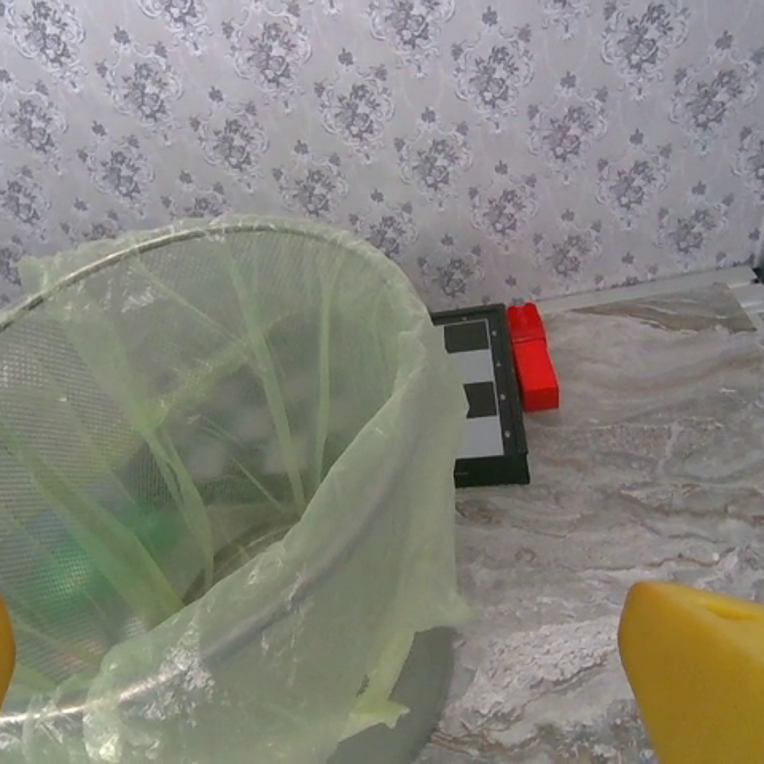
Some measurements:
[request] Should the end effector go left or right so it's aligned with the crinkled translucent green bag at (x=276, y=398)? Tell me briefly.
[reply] Going by the photo, left.
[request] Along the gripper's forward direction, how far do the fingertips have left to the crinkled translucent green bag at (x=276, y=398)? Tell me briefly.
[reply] Roughly 31.6 centimetres ahead of the tips.
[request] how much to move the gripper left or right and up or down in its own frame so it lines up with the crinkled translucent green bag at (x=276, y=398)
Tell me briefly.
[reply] Go 2.3 centimetres to the left and 12.2 centimetres down.
